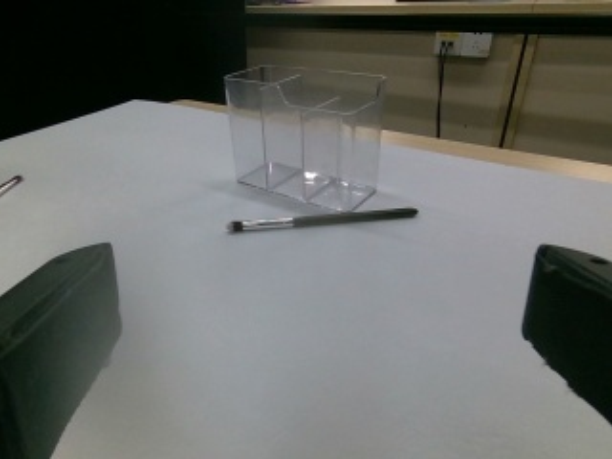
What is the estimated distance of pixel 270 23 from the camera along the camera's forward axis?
4.204 ft

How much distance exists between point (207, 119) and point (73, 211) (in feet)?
0.89

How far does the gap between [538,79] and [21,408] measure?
5.062 ft

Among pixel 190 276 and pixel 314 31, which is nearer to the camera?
pixel 190 276

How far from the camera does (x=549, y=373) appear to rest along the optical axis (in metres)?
0.21

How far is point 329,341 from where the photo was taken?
0.23 metres

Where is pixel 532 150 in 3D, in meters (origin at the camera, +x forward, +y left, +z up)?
(1.406, -0.745, 0.262)

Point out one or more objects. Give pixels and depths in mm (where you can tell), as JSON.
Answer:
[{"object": "clear plastic organiser", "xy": [306, 136]}, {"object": "wall socket", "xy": [461, 44], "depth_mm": 1356}]

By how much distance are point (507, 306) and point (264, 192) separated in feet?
0.73

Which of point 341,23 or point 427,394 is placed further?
point 341,23

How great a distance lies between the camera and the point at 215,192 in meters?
0.39

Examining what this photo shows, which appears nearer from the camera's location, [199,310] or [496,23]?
[199,310]

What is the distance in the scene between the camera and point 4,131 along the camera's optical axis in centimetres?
79.9

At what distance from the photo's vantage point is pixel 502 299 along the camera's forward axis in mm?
257

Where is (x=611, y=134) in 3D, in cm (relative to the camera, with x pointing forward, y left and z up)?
(127.4, -90.1, 28.1)

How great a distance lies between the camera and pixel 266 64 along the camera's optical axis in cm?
172.5

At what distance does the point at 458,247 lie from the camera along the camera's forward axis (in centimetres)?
30.5
